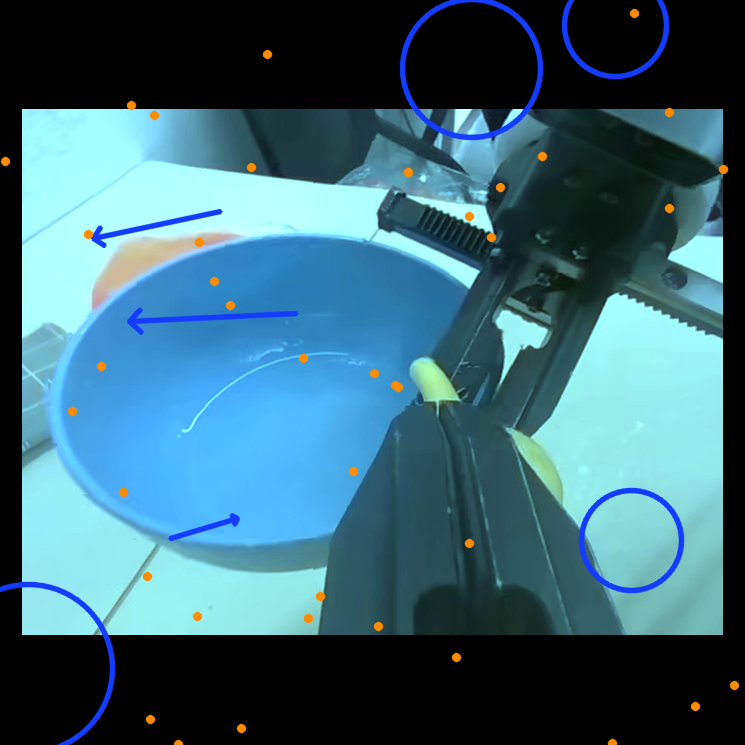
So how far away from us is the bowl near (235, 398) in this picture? 21.1 centimetres
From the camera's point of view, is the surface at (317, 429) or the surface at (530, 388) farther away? the surface at (317, 429)
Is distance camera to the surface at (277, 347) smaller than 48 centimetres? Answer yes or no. yes
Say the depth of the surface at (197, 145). 88.4 centimetres
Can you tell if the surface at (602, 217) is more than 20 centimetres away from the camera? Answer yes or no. no
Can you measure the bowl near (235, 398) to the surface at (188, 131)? 79.8 centimetres
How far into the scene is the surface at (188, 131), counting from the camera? 86.9 centimetres
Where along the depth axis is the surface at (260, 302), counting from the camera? 21.4 centimetres
